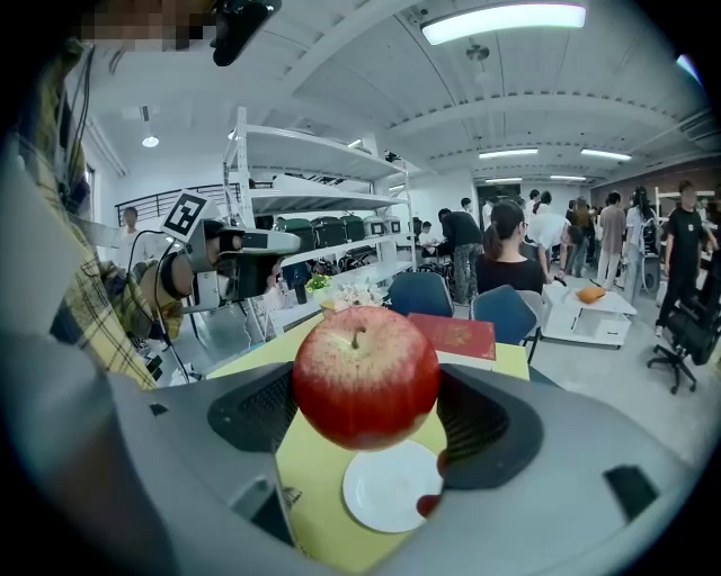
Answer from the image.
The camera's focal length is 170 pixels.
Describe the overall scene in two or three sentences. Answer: A gripper holds a red apple above a yellow table in a large, bright indoor room. White shelves stand behind the table, along with some blue chairs. Many people are standing or sitting in the background.
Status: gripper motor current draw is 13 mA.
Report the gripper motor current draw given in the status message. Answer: 13 mA
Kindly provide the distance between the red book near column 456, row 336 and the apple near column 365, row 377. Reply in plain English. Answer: Somewhere around 1.5 ft.
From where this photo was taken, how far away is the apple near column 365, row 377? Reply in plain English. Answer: That's 0.2 ft.
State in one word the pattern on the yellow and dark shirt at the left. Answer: Plaid
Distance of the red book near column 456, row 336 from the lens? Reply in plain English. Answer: Looks like 1.4 ft.
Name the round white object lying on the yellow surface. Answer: A plate
